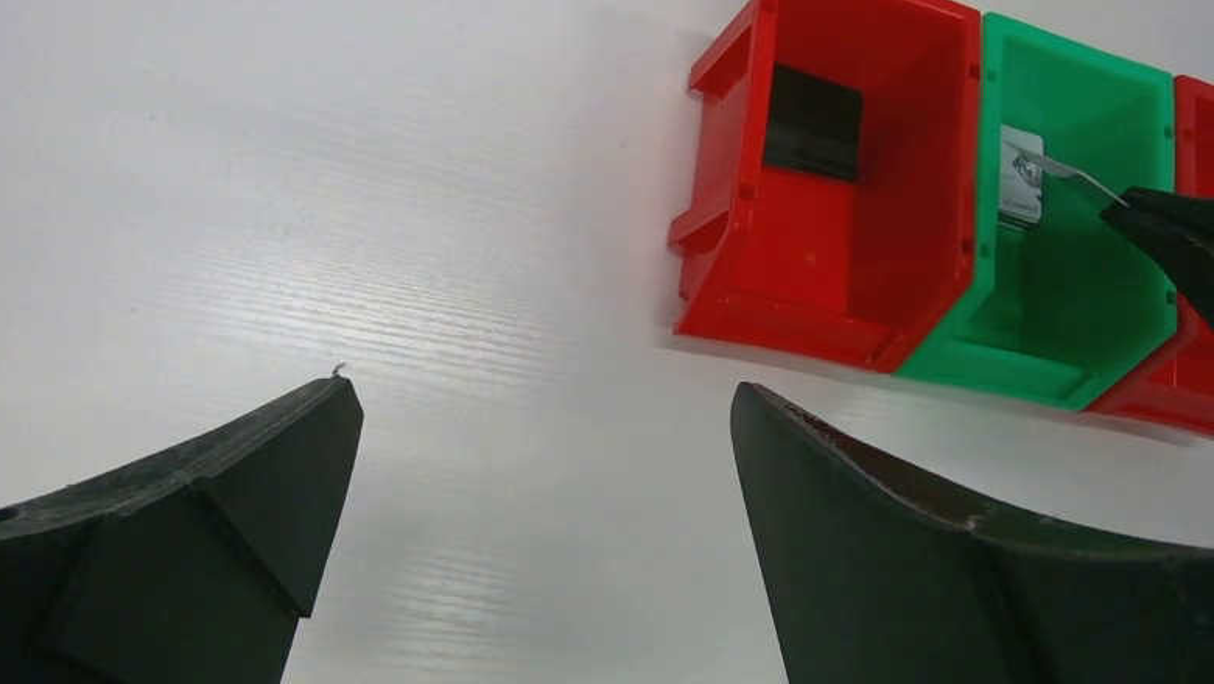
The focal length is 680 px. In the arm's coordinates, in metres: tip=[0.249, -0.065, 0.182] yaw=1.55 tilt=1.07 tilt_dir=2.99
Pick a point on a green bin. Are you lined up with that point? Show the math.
Green bin: pixel (1065, 313)
Spot straight below the gripper: (471, 411)
Offset right in the image: about 0.327 m
Offset up in the image: about 0.058 m
Image right, in the arm's axes = (cos(yaw), sin(yaw)) = (cos(1.55), sin(1.55)) = (0.021, 1.000)
Image up, in the arm's axes = (-sin(yaw), cos(yaw)) = (-1.000, 0.021)
Move = offset right * image right + offset up * image up = 0.327 * (0.021, 1.000) + 0.058 * (-1.000, 0.021) = (-0.051, 0.328) m
Goal = tip + move = (0.249, -0.065) + (-0.051, 0.328) = (0.198, 0.263) m
Distance to move = sqrt((-0.051)^2 + 0.328^2) = 0.332 m
Lined up (within 0.02 m)? 0.332 >= 0.02, so no
